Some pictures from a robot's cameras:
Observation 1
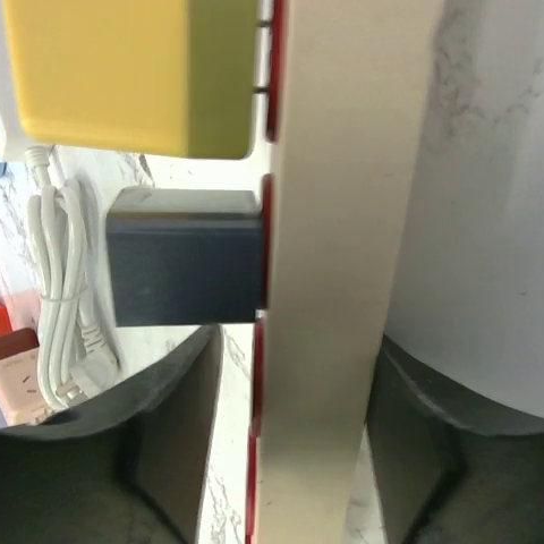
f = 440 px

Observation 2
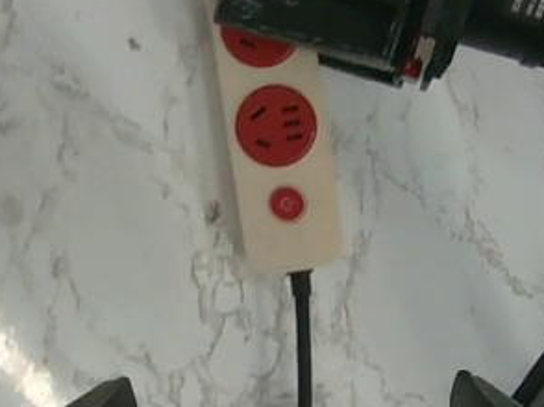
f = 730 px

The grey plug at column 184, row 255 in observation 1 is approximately 0.03 m in width.
